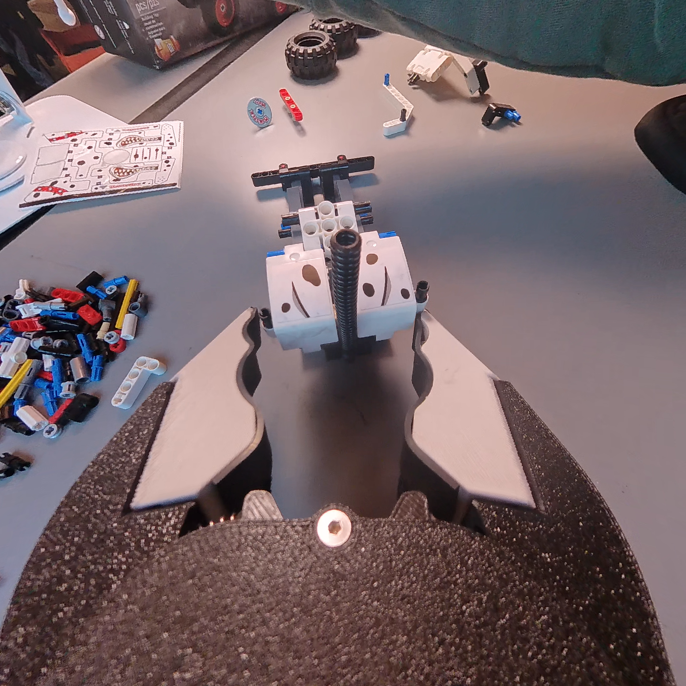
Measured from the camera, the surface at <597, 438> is 15 cm away.
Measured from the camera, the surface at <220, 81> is 33 cm away.
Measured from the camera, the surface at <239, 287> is 21 cm away.
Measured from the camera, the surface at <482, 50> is 20 cm away.
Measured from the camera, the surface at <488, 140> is 27 cm away.
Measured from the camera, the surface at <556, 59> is 20 cm away.
